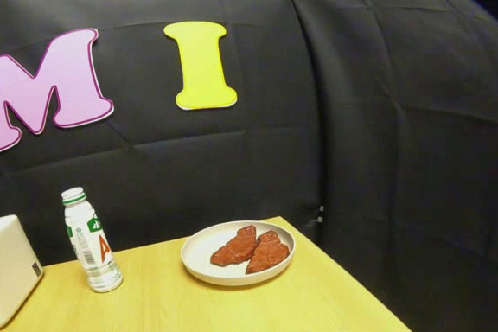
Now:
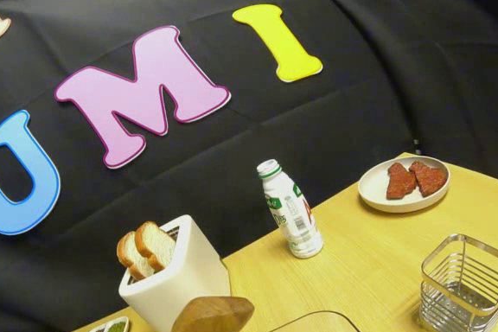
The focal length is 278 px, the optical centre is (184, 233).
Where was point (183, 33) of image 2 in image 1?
[102, 38]
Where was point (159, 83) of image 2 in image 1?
[53, 84]
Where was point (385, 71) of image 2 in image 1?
[318, 125]
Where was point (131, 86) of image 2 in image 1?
[29, 81]
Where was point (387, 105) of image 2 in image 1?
[300, 160]
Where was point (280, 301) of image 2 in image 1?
[49, 322]
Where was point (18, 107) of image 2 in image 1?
out of view
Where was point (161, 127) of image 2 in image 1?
[38, 126]
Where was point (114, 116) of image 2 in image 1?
[4, 105]
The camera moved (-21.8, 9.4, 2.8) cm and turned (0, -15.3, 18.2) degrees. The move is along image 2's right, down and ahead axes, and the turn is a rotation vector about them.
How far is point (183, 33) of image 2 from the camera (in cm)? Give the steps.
Match in image 1: (102, 38)
Lens distortion: too large to triangulate
Depth ≈ 54.4 cm
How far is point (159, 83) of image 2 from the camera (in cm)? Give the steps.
Match in image 1: (53, 84)
Lens distortion: too large to triangulate
Depth ≈ 58.9 cm
